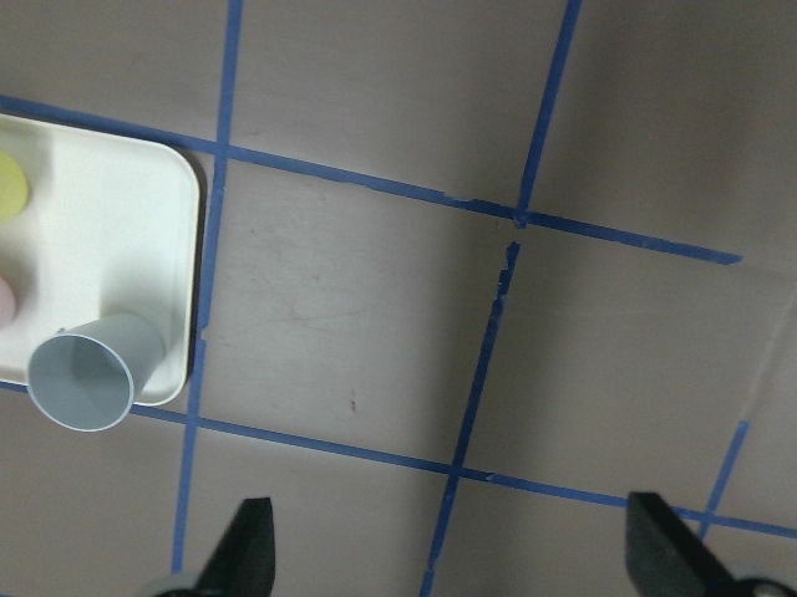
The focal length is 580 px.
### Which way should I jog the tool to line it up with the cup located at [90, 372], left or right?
Left.

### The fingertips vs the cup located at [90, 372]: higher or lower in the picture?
Lower.

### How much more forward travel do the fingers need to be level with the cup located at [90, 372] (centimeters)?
30.6 cm.

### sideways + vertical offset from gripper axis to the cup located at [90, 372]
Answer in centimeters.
Left by 26.9 cm, down by 3.6 cm.

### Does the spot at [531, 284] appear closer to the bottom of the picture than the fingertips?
No.

